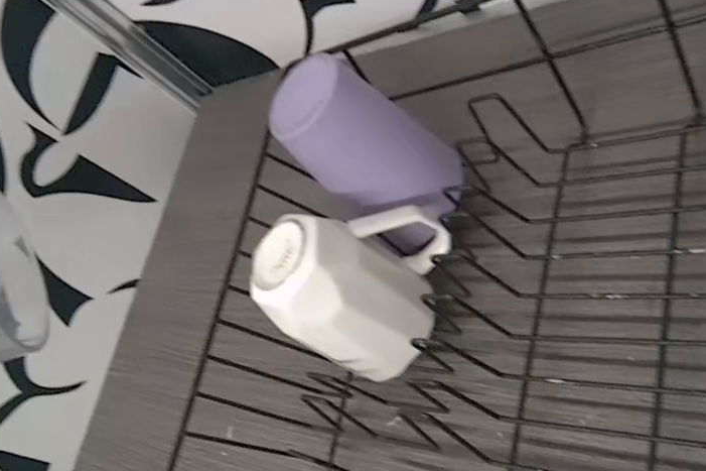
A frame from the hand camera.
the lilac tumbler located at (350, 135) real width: 6.8 centimeters.
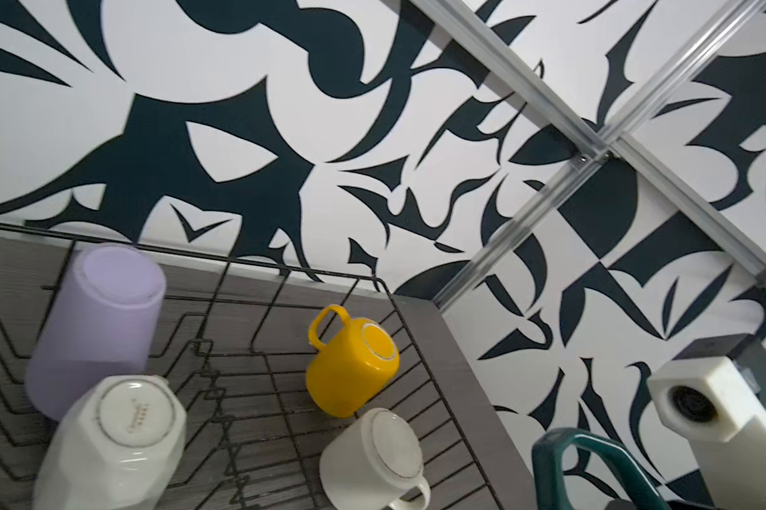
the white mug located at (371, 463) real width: 11.0 centimeters.
